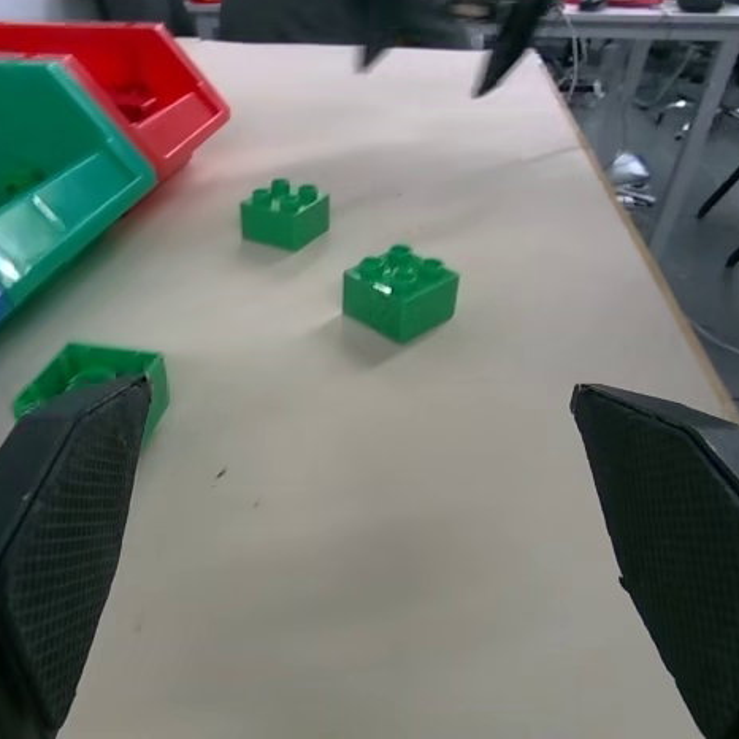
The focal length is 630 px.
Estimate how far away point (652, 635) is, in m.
0.08
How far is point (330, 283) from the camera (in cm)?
27.1
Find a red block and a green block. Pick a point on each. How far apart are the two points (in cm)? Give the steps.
Red block: at (134, 68), depth ~ 38.7 cm
Green block: at (402, 294), depth ~ 22.6 cm
Offset in the image plane ~ 21.4 cm
Depth offset = 38.7 - 22.6 = 16.1 cm
Total distance = sqrt(offset in the image plane**2 + depth offset**2) = sqrt(21.4**2 + 16.1**2) = 26.8 cm
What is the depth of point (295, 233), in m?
0.29
